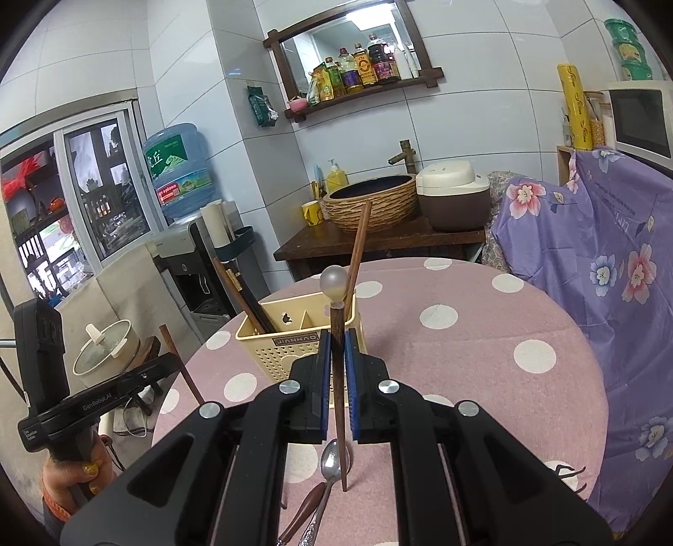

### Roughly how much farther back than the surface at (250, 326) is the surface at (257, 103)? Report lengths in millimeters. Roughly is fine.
about 577 mm

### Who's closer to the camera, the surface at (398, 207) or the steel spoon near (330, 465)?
the steel spoon near (330, 465)

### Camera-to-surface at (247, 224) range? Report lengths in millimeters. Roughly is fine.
about 1091 mm

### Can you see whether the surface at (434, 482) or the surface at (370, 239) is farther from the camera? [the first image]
the surface at (370, 239)

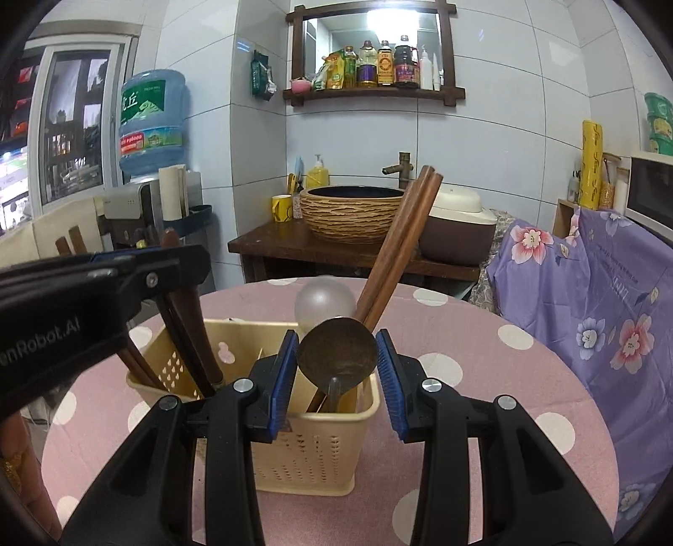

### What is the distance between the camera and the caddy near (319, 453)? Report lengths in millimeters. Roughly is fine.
about 120 mm

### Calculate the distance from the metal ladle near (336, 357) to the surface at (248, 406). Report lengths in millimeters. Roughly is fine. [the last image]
about 51 mm

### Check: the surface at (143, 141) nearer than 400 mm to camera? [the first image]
no

